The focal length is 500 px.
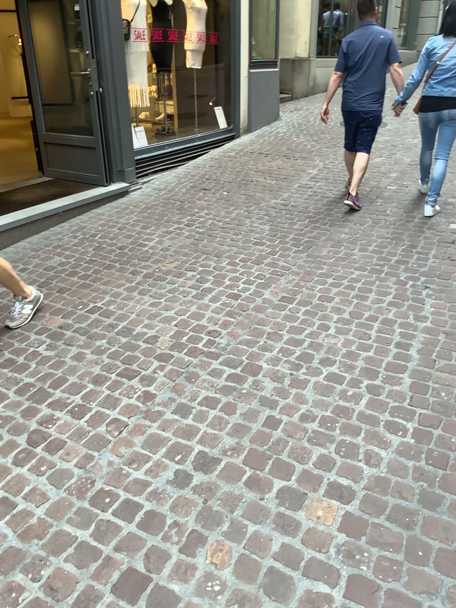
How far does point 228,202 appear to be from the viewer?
16.2ft

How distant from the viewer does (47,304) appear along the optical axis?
3.26 meters

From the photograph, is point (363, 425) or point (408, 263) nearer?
point (363, 425)

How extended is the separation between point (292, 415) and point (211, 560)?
0.77 metres

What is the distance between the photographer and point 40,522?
6.00 feet

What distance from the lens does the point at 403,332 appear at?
2.80 m

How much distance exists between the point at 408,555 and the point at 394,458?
1.38 ft

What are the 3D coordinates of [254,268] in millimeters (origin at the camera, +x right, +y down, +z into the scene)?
(194, -208, 3613)

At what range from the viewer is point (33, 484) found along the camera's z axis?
1986mm

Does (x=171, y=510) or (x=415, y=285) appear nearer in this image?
(x=171, y=510)

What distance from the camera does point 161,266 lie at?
3.70 metres

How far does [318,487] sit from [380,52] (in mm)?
3752

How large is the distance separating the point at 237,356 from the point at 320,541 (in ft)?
3.75

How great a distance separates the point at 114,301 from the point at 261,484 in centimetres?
173

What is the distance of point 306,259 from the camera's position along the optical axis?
12.3 feet

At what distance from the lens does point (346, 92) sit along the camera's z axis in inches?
174

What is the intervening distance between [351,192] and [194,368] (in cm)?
280

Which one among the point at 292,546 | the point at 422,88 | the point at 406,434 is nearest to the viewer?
the point at 292,546

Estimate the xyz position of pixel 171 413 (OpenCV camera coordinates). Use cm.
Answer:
(-26, 53, 232)

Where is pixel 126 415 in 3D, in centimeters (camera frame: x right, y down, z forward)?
(-46, 54, 232)

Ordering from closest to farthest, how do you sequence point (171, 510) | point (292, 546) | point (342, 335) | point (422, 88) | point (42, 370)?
point (292, 546) < point (171, 510) < point (42, 370) < point (342, 335) < point (422, 88)

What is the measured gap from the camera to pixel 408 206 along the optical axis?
463 centimetres
